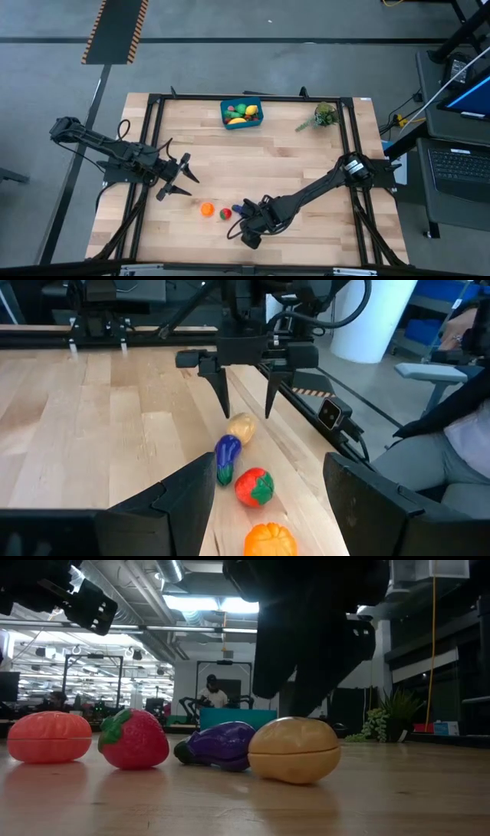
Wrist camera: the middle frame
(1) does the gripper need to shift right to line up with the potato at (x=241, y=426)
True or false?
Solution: False
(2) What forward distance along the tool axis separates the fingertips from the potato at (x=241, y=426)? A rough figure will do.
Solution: Around 0.25 m
